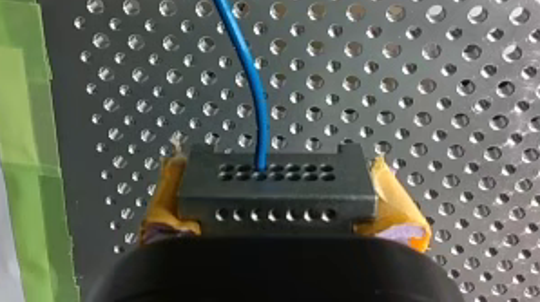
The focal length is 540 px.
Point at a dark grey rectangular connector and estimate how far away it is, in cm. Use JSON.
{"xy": [310, 198], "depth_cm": 10.9}
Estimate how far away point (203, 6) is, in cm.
29.1
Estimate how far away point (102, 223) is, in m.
0.364
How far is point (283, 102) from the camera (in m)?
0.309
